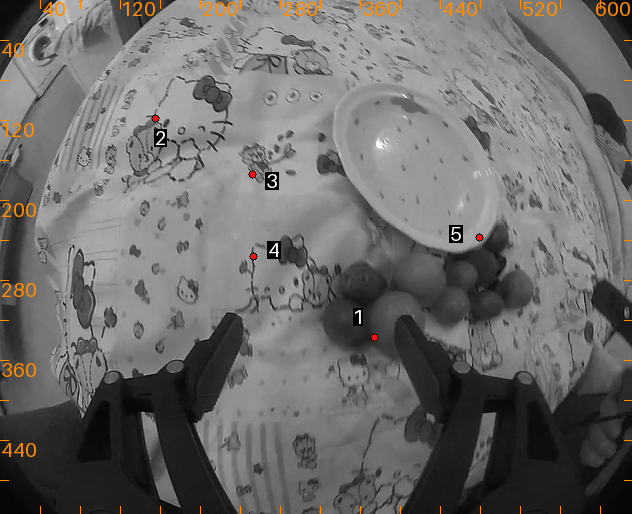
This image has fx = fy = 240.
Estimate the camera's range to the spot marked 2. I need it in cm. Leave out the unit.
16.1

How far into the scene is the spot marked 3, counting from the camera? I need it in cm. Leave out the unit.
17.5

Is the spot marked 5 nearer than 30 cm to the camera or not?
yep

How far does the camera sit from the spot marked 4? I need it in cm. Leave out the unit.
16.0

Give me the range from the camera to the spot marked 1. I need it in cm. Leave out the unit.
15.1

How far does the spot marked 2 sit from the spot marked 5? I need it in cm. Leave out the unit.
32.6

